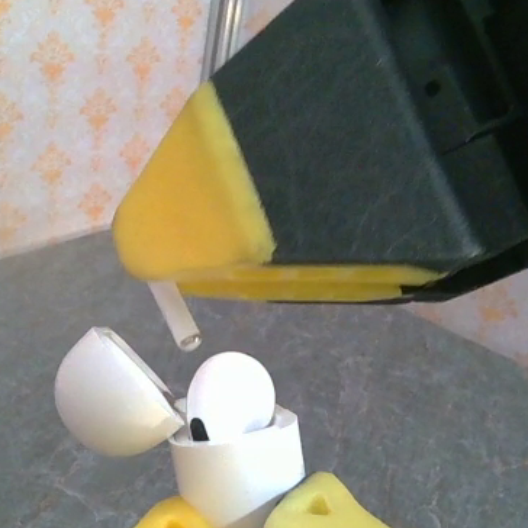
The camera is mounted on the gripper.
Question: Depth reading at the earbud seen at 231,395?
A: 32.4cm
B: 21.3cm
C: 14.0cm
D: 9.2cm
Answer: D

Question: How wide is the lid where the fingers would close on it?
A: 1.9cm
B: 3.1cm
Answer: A

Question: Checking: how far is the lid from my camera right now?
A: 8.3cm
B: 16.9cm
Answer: A

